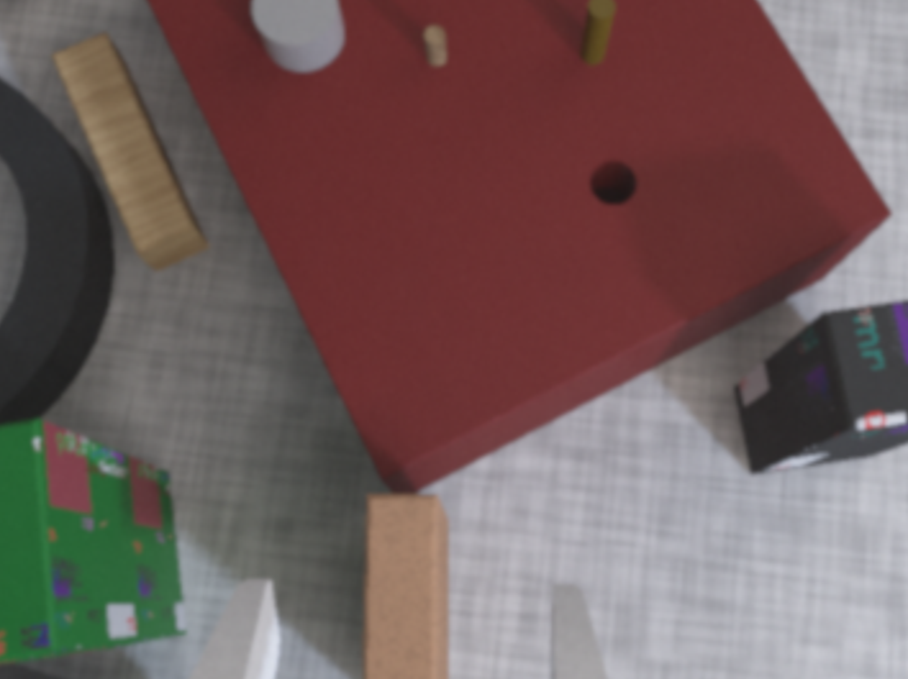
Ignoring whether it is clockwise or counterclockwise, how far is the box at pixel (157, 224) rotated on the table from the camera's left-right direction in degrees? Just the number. 64
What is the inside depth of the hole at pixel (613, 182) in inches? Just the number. 0.7
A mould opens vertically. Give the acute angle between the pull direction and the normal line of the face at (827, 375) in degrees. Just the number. 88
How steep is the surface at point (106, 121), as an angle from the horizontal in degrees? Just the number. 0
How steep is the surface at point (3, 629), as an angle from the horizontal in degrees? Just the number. 0
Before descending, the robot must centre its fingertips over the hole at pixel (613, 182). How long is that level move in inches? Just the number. 3.7
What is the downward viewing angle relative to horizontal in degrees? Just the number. 79
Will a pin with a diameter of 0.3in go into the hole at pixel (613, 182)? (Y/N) Y
